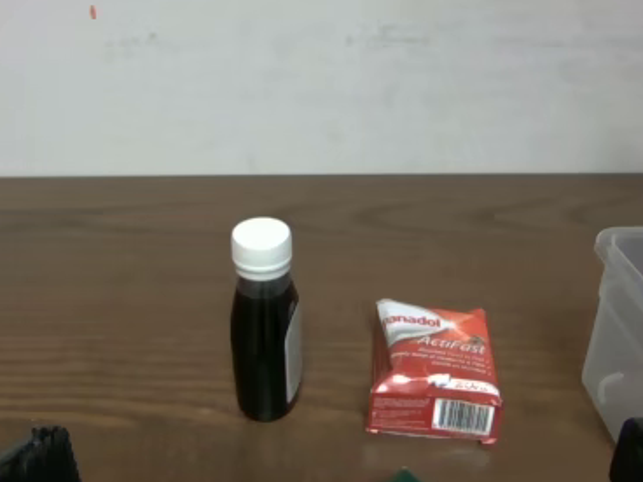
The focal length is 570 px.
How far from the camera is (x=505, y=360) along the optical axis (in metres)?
0.363

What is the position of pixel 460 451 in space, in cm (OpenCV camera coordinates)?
(7.5, 11.3, 30.1)

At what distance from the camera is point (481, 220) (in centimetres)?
52.8

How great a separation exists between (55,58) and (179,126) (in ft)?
0.431

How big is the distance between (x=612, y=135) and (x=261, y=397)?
49.1cm

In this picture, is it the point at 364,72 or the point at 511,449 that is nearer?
the point at 511,449

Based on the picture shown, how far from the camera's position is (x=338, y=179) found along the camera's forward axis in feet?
2.019

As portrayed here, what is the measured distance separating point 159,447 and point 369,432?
115 millimetres

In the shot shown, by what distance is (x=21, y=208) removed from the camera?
22.17 inches

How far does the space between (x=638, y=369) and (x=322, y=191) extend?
1.220ft

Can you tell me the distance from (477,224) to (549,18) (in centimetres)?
21.0

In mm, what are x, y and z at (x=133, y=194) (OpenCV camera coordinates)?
(-192, -47, 585)

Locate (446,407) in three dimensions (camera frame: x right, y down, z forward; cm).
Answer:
(6.6, 8.8, 29.8)

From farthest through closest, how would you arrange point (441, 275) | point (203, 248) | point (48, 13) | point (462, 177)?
point (462, 177)
point (48, 13)
point (203, 248)
point (441, 275)

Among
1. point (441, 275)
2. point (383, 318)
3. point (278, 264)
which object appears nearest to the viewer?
point (278, 264)

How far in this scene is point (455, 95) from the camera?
576 millimetres

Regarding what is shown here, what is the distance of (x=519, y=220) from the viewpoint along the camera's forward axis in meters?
0.528

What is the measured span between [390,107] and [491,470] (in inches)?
15.31

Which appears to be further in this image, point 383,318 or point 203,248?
point 203,248

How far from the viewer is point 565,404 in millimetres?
330

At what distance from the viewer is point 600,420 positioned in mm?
319

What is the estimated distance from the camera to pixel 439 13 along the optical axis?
0.536m

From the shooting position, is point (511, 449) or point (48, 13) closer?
point (511, 449)
